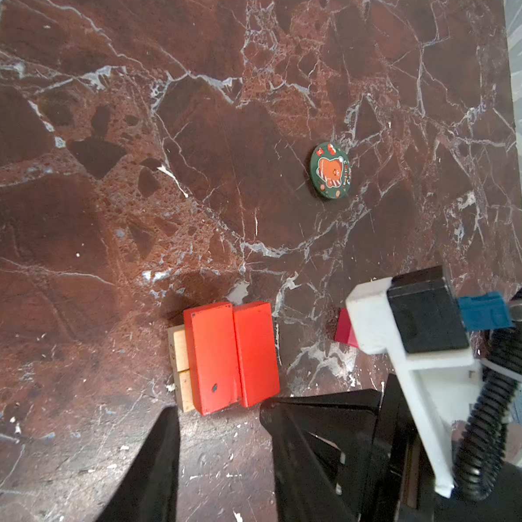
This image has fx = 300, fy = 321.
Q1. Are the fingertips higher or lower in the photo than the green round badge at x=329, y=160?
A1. Lower.

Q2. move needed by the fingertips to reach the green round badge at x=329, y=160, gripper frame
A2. 94 mm right; 41 mm up; 215 mm forward.

